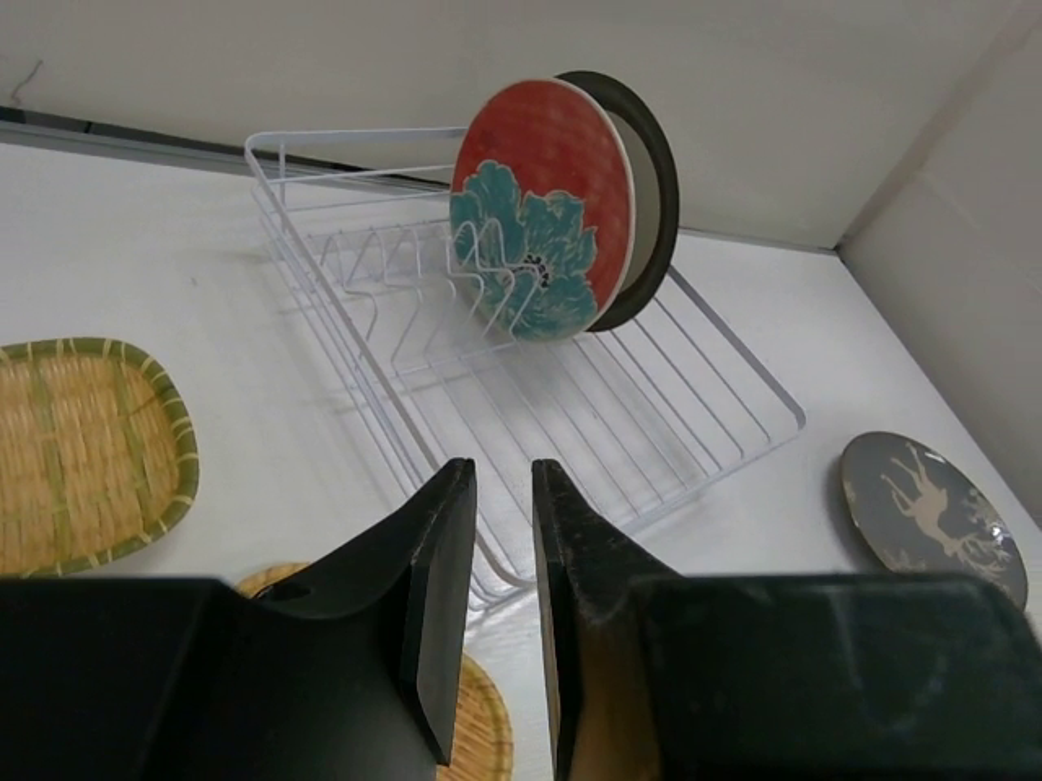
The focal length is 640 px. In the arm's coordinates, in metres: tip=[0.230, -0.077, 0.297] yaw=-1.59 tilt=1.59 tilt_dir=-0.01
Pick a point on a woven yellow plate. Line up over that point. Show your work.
Woven yellow plate: at (100, 456)
Going straight down, the gripper lands at: (349, 743)
Gap right in the picture ≈ -0.184 m
Gap up in the picture ≈ 0.148 m
Picture right, in the arm's axes = (cos(yaw), sin(yaw)) = (cos(-1.59), sin(-1.59)) = (-0.019, -1.000)
Picture up, in the arm's axes = (-sin(yaw), cos(yaw)) = (1.000, -0.019)
Move = gap right * picture right + gap up * picture up = -0.184 * (-0.019, -1.000) + 0.148 * (1.000, -0.019) = (0.151, 0.181) m
Target = tip + move = (0.230, -0.077) + (0.151, 0.181) = (0.381, 0.104) m
Length of the move = sqrt(0.151^2 + 0.181^2) = 0.236 m
Lined up already (within 0.02 m)? 0.236 >= 0.02, so no
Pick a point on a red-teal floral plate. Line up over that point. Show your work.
Red-teal floral plate: at (541, 210)
Going straight down, the gripper lands at: (349, 743)
Gap right in the picture ≈ 0.075 m
Gap up in the picture ≈ 0.369 m
Picture right, in the arm's axes = (cos(yaw), sin(yaw)) = (cos(-1.59), sin(-1.59)) = (-0.019, -1.000)
Picture up, in the arm's axes = (-sin(yaw), cos(yaw)) = (1.000, -0.019)
Move = gap right * picture right + gap up * picture up = 0.075 * (-0.019, -1.000) + 0.369 * (1.000, -0.019) = (0.368, -0.082) m
Target = tip + move = (0.230, -0.077) + (0.368, -0.082) = (0.598, -0.159) m
Length of the move = sqrt(0.368^2 + (-0.082)^2) = 0.377 m
Lined up already (within 0.02 m)? 0.377 >= 0.02, so no
